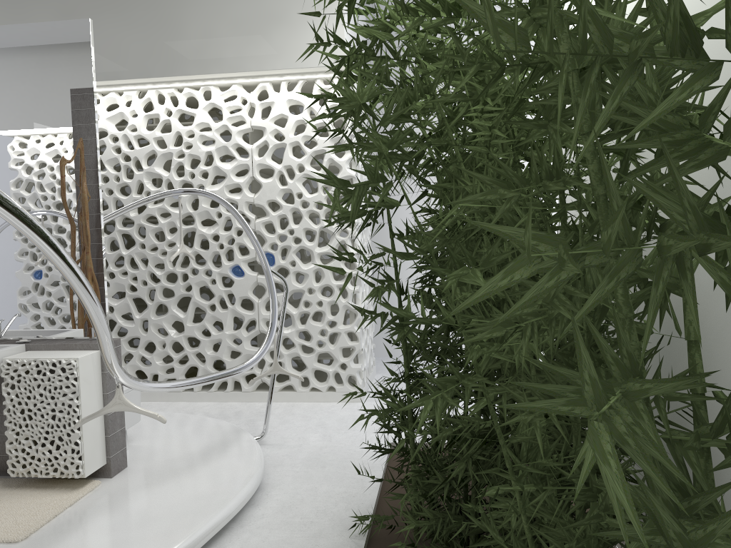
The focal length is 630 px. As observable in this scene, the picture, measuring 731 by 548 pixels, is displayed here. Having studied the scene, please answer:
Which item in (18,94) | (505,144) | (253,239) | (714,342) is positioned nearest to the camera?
(714,342)

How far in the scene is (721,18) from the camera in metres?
1.89

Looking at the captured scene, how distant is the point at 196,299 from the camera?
20.6ft

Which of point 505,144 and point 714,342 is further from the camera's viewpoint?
point 505,144

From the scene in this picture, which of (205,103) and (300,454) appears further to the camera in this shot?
(205,103)

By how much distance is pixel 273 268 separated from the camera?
20.2ft

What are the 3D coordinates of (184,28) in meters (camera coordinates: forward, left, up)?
(5.71, 1.63, 2.22)

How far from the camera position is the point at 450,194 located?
215cm

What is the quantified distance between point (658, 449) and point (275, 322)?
4.05 meters

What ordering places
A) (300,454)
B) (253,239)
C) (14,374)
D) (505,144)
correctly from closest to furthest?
1. (505,144)
2. (14,374)
3. (300,454)
4. (253,239)

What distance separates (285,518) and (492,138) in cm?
278

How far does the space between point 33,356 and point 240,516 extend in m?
1.54

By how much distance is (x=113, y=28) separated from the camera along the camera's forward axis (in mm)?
5796

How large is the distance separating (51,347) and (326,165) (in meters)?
3.04

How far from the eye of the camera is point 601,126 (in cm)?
60

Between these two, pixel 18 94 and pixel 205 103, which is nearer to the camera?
pixel 18 94

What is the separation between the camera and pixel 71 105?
13.0 feet

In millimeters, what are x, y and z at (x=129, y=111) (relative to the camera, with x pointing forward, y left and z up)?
(6243, 2327, 1602)

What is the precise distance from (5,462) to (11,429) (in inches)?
18.5

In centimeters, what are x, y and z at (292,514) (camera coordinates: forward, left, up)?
(369, 43, -140)

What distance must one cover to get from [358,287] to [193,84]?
8.28 ft

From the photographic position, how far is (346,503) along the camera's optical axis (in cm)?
382

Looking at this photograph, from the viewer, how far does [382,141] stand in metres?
1.36
